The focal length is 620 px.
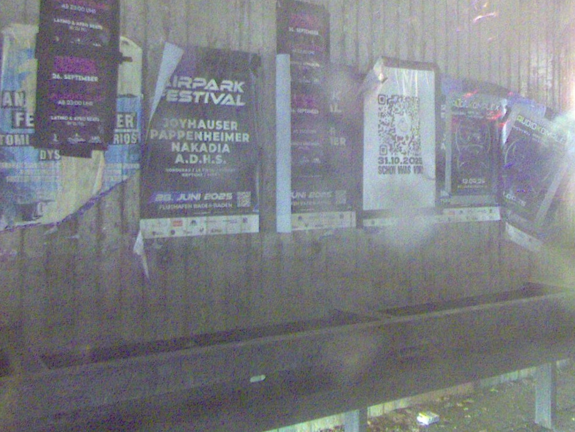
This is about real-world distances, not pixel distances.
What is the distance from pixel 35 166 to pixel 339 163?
1.54 m

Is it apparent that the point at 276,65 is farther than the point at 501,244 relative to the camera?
No

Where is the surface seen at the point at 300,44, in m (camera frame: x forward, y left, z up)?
(3.12, -0.07, 0.85)

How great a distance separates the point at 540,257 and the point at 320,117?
2.02 metres

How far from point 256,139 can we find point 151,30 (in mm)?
707

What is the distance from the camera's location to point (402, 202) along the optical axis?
3.52 metres

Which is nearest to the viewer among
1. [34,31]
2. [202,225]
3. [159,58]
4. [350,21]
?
[34,31]

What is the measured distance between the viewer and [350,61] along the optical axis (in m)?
3.28

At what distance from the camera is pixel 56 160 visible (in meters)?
2.48

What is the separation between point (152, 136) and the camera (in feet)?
8.82

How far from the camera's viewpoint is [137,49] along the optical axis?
2653 millimetres

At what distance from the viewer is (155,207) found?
8.87 feet

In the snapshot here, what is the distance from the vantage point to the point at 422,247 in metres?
3.66

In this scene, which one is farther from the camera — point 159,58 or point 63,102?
point 159,58

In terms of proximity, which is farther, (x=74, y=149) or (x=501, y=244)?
(x=501, y=244)

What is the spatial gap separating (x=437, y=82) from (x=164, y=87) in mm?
1725

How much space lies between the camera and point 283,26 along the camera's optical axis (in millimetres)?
3037

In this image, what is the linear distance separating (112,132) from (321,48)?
1206 millimetres

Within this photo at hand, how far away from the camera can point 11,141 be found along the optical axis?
7.84 feet

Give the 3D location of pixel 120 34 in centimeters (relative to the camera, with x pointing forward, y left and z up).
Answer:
(258, 72, 75)

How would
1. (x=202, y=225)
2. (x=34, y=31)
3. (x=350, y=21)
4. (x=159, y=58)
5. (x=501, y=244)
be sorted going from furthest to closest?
(x=501, y=244) → (x=350, y=21) → (x=202, y=225) → (x=159, y=58) → (x=34, y=31)

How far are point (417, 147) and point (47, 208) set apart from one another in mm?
2081

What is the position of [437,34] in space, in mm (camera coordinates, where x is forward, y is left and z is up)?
(3654, -904, 1049)
